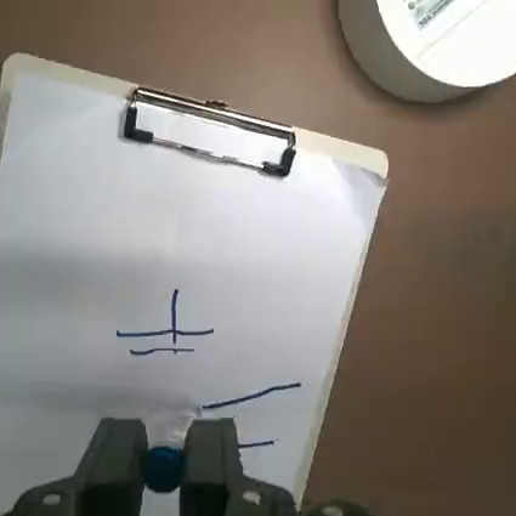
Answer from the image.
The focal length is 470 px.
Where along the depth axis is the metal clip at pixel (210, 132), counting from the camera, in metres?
Roughly 0.26 metres.
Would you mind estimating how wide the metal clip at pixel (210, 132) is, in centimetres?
3 centimetres
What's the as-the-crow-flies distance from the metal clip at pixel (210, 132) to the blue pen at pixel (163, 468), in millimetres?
186 millimetres
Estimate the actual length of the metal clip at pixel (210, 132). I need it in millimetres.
Around 95 millimetres, longest side.
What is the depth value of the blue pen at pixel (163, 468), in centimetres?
Estimated at 13 centimetres.
